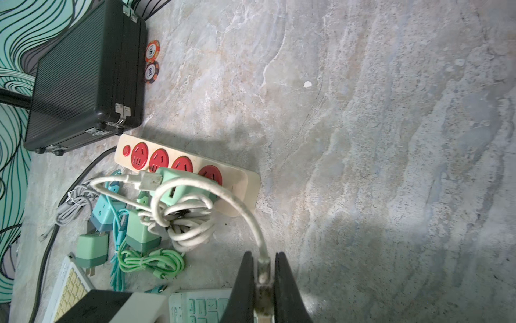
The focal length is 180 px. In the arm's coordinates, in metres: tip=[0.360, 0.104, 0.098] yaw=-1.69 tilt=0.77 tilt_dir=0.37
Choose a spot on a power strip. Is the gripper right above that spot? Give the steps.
Power strip: at (243, 181)
Spot straight below the gripper: (303, 233)
Offset right in the picture: about -0.053 m
Offset up in the picture: about 0.047 m
Picture right, in the arm's axes = (cos(yaw), sin(yaw)) = (cos(-1.69), sin(-1.69)) = (-0.119, -0.993)
Picture up, in the arm's axes = (-sin(yaw), cos(yaw)) = (0.993, -0.119)
Move = offset right * picture right + offset up * picture up = -0.053 * (-0.119, -0.993) + 0.047 * (0.993, -0.119) = (0.053, 0.047) m
Target = tip + move = (0.360, 0.104) + (0.053, 0.047) = (0.413, 0.151) m
Distance to move = sqrt(0.053^2 + 0.047^2) = 0.071 m
Lined up (within 0.02 m)? 0.071 >= 0.02, so no
